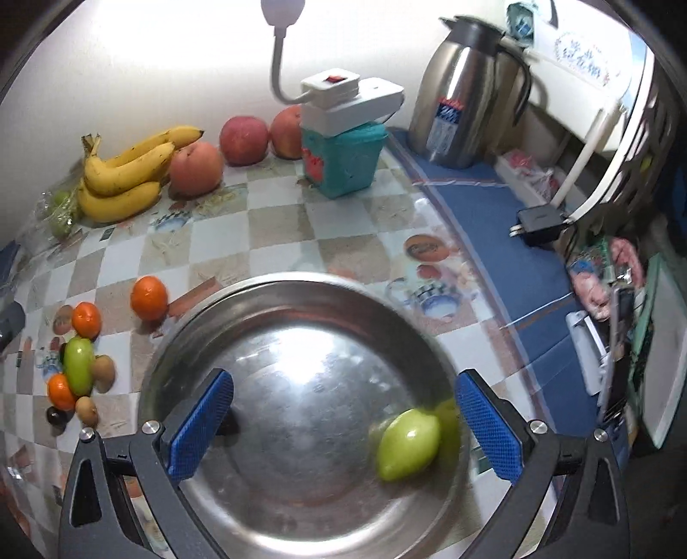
Give the depth of point column 353, row 478 relative to the camera.
=> about 0.158 m
Is the camera closer to point column 445, row 468 than to point column 427, row 207?
=> yes
How far does point column 159, row 119 lie from the point of view of this shot?
=> about 0.277 m
Quick one: point column 485, row 427 or point column 459, row 482, which is farther out from the camera?
=> point column 459, row 482
What's the camera depth reading for point column 259, row 93?
=> about 0.311 m
How far are point column 427, row 207 and point column 459, row 482 from each other?
=> about 0.297 m
Estimate the distance that separates point column 445, row 468 and point column 259, row 93.
=> about 0.512 m
